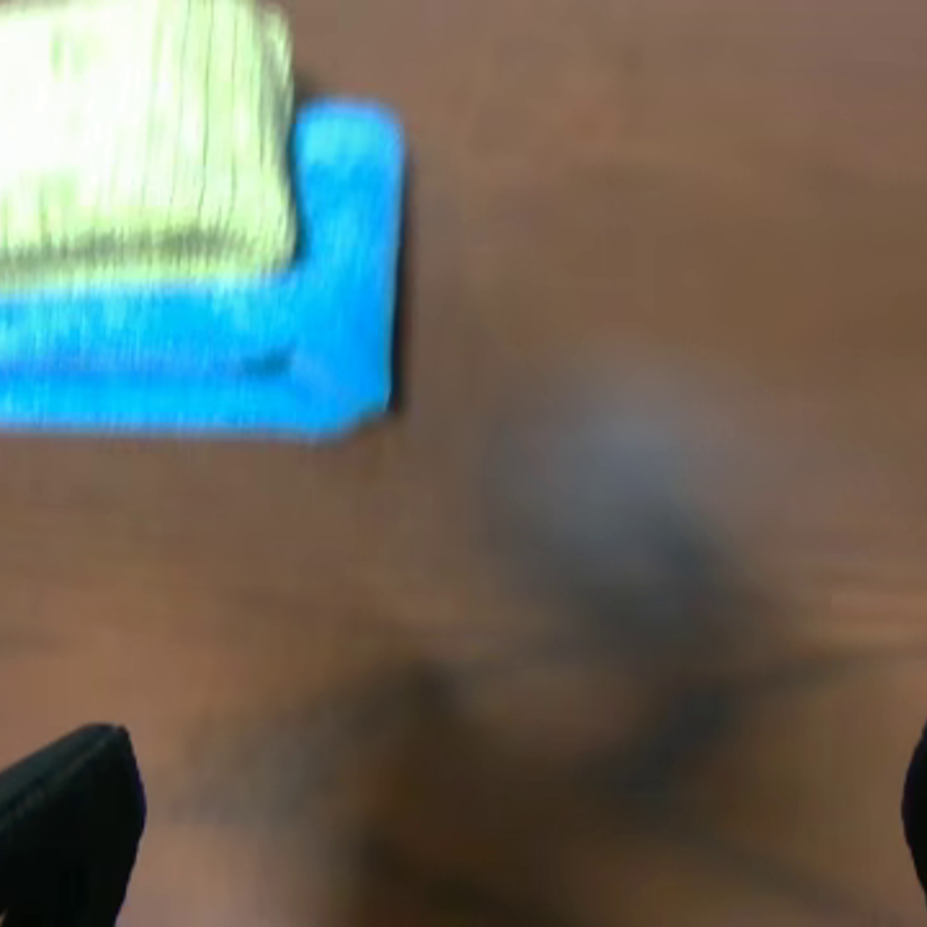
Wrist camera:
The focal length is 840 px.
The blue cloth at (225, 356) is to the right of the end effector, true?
no
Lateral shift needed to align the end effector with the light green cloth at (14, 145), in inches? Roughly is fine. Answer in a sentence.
Compared with the fingertips, the light green cloth at (14, 145) sits off to the side by 5 in left.
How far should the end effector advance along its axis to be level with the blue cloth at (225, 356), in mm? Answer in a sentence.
The axial distance from the jaws to the blue cloth at (225, 356) is 148 mm.
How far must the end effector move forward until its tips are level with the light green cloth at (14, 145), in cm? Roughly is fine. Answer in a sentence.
Looking down the gripper's axis, the fingertips are behind the light green cloth at (14, 145) by 18 cm.
